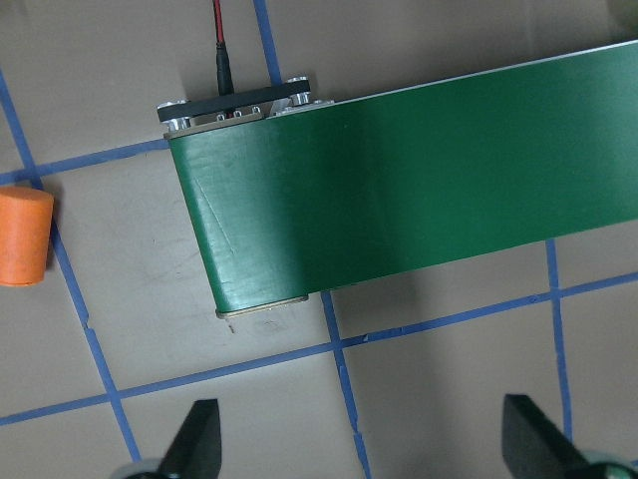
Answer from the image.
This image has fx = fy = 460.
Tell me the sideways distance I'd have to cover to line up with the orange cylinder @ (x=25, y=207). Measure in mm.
left: 267

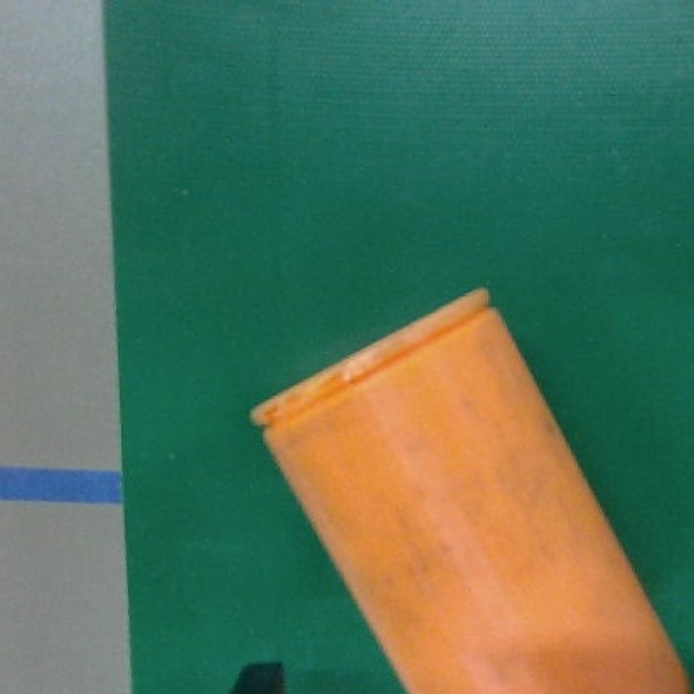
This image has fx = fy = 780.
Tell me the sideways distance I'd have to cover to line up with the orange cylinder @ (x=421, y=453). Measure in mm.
left: 13

